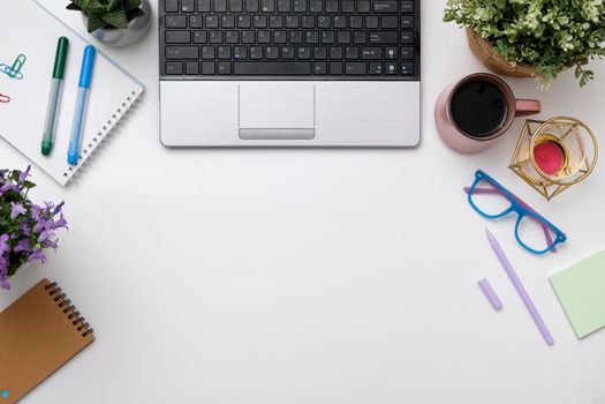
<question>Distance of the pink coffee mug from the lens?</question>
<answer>902 mm</answer>
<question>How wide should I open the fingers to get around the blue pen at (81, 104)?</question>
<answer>11 mm</answer>
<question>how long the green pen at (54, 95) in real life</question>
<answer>134 mm</answer>
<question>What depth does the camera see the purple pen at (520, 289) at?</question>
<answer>949 mm</answer>
